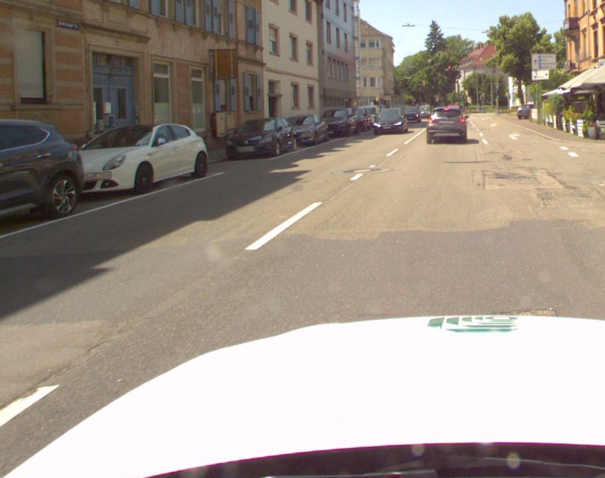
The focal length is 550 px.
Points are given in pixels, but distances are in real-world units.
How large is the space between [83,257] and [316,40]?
3643 cm

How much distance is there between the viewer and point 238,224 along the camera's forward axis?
8.40 metres

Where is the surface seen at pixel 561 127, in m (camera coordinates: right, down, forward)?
(14.69, -5.90, 29.22)

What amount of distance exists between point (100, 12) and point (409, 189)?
11985 mm

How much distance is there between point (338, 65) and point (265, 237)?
42.4 metres

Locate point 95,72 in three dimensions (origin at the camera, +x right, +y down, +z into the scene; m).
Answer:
(-5.87, -4.93, 18.02)

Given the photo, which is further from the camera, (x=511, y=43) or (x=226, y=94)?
(x=511, y=43)

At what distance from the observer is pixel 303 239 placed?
7.04m

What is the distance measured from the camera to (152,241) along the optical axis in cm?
779

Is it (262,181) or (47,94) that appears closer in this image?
(262,181)

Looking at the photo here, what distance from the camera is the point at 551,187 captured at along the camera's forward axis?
9.72 metres

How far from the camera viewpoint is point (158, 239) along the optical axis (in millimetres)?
7974

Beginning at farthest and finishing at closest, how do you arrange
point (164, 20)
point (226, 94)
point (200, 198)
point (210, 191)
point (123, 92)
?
point (226, 94) → point (164, 20) → point (123, 92) → point (210, 191) → point (200, 198)

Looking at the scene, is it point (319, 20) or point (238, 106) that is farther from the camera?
point (319, 20)

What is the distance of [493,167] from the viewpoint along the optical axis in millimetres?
13439

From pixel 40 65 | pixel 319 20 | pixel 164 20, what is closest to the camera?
pixel 40 65

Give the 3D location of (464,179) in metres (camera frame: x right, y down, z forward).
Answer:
(3.37, -1.12, 11.39)

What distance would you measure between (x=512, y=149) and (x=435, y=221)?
1260cm

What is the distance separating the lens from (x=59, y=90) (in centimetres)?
1645

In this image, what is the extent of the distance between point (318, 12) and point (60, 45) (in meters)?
28.0

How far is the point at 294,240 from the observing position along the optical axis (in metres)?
7.03

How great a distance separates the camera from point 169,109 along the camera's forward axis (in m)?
22.0

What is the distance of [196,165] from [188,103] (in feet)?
28.8
